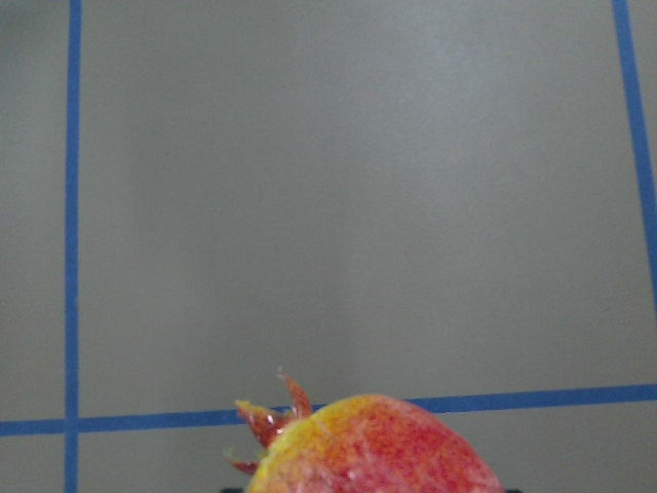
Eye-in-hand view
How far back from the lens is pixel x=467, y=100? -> 358 mm
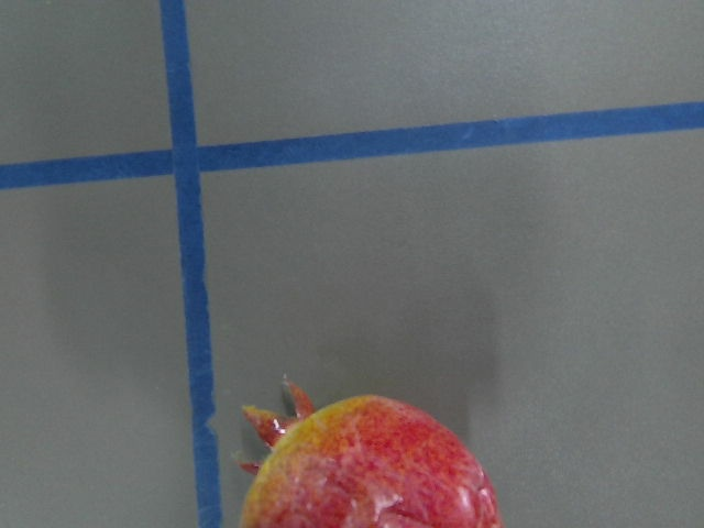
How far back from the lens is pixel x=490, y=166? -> 193 mm
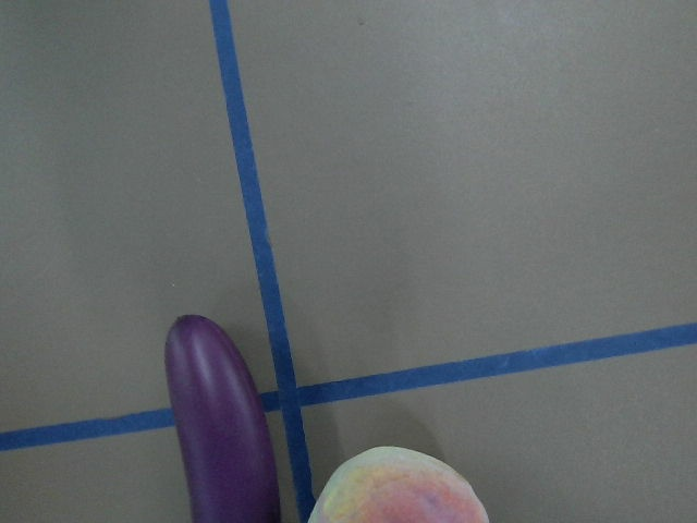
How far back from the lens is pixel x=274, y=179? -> 263 mm
